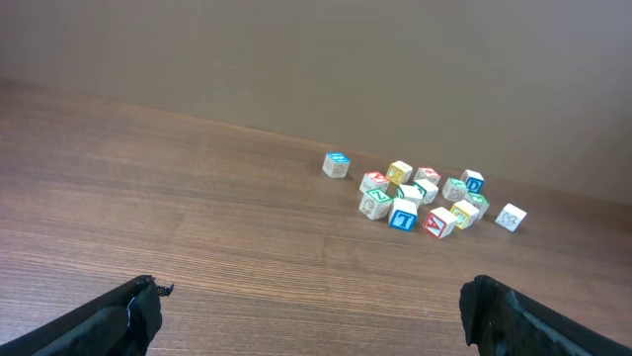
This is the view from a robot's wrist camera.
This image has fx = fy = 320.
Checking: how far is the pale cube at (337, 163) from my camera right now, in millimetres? Approximately 499 mm.
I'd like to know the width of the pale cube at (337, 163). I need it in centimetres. Approximately 3.9 cm.
